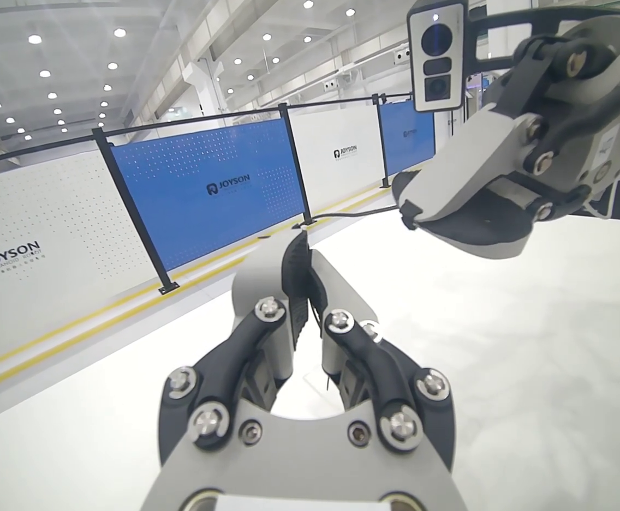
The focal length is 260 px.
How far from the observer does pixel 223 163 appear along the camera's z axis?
6.602 ft

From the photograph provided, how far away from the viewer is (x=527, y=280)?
0.34 metres

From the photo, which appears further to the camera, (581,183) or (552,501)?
(552,501)

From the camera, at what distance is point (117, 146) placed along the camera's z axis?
5.099ft

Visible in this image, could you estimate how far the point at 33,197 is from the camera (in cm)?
139.6

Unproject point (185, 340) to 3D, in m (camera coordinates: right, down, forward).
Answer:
(-0.177, 0.122, 0.364)

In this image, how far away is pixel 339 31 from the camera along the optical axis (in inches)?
193.17

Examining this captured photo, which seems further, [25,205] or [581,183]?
[25,205]

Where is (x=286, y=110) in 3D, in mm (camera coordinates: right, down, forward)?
(-207, -1273, 2235)

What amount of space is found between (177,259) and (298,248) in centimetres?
213.3

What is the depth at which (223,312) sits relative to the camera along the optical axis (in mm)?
414

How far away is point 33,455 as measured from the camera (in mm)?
227

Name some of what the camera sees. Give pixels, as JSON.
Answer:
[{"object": "thin black zip tie", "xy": [354, 214]}]

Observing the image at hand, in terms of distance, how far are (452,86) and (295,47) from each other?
658.6 cm

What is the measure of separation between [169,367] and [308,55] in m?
6.61

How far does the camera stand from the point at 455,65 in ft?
0.50

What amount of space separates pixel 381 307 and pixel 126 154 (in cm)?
192.9

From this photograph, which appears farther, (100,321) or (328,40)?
(328,40)
